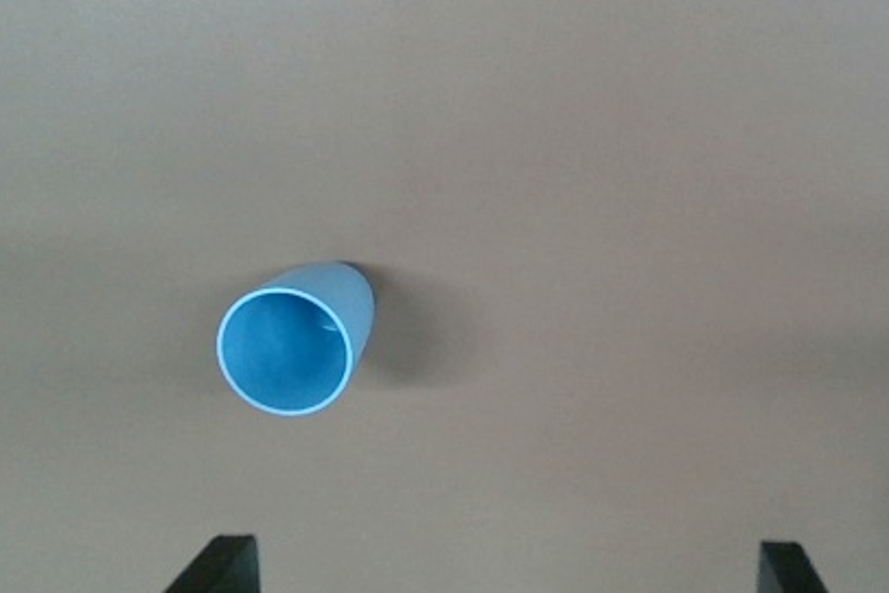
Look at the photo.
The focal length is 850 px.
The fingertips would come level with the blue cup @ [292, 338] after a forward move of 39.0 centimetres.
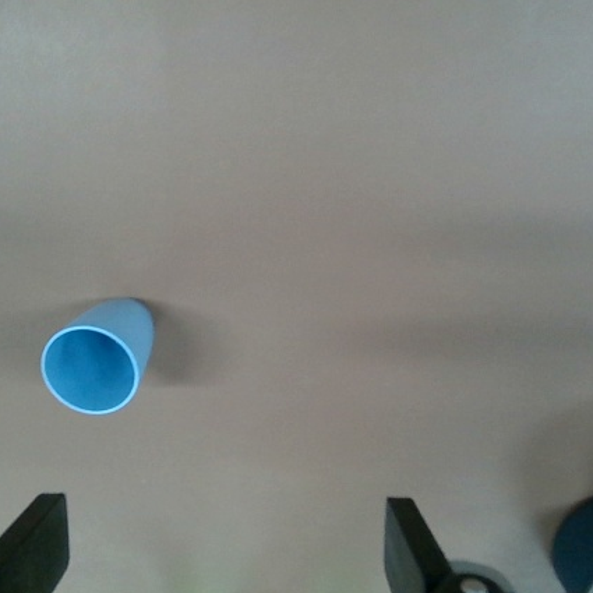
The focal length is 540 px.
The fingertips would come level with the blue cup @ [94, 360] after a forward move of 32.9 centimetres.
